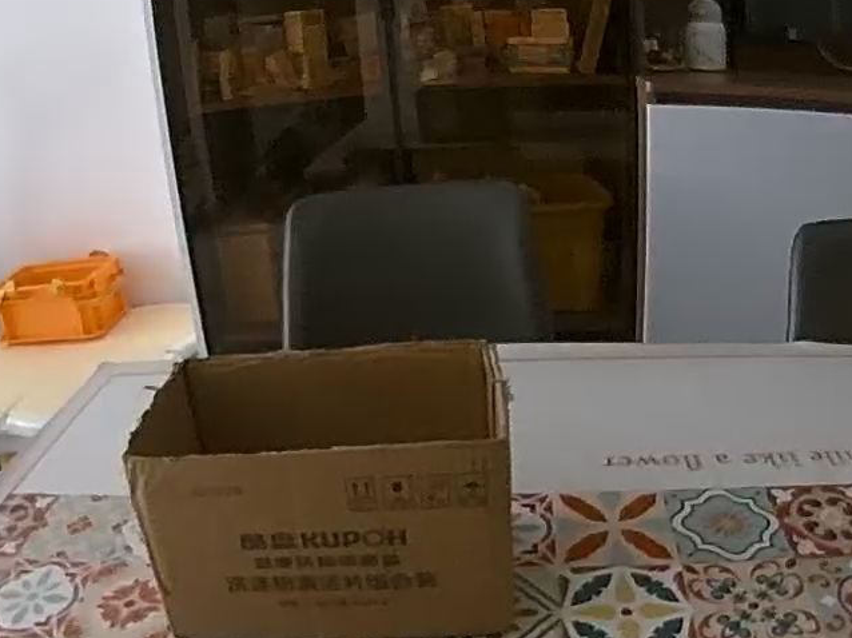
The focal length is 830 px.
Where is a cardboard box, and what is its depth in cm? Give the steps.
Location: (331, 495)
Opposite edges: (135, 503), (509, 485)
Apparent size = √((509 − 135)² + (503 − 485)²) = 374 px
Actual size ≈ 22.7 cm
Distance from the camera = focal length × actual size ÷ apparent size = 830 × 22.7 ÷ 374 = 50.4 cm
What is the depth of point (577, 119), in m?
1.45
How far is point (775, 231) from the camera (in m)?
1.26
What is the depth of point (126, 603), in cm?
59.0
